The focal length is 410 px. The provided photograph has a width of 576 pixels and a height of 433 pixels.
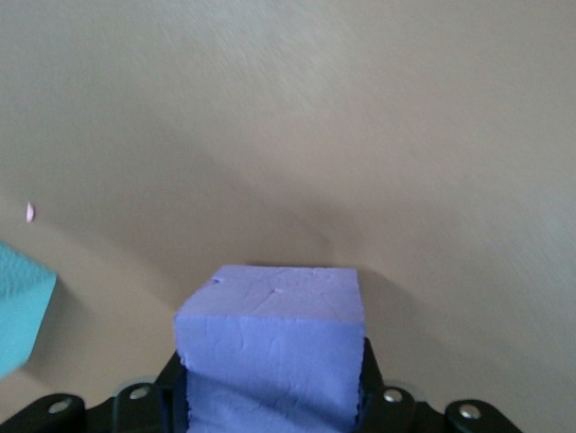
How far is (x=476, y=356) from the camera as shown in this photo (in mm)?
191

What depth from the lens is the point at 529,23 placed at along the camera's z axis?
15.8cm

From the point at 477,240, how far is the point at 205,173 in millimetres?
130

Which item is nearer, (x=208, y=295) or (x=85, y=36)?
(x=208, y=295)

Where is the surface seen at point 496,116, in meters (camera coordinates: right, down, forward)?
(0.087, -0.042, 0.168)

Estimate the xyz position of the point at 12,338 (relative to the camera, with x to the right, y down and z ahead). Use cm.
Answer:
(-14.5, 6.4, 22.1)

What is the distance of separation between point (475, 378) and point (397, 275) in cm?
6.3

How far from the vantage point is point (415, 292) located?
190 mm

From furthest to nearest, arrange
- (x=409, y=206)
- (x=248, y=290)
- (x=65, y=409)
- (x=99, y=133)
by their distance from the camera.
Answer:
(x=99, y=133)
(x=409, y=206)
(x=248, y=290)
(x=65, y=409)

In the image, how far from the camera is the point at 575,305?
17.7 cm

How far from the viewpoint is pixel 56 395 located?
0.362ft

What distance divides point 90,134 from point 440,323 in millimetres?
194

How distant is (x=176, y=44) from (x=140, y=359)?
6.57 inches

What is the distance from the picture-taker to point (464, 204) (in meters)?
0.18

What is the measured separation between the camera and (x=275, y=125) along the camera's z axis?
0.19 meters

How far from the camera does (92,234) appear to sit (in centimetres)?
22.0

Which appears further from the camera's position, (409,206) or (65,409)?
(409,206)

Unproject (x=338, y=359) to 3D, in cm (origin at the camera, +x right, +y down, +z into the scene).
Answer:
(1.5, 4.2, 12.2)

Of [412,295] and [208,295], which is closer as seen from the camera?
[208,295]

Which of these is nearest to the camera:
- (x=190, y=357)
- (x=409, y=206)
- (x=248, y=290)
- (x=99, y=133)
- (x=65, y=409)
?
(x=65, y=409)

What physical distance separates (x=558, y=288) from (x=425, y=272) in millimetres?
57

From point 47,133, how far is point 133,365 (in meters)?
0.13

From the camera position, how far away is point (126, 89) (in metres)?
0.20
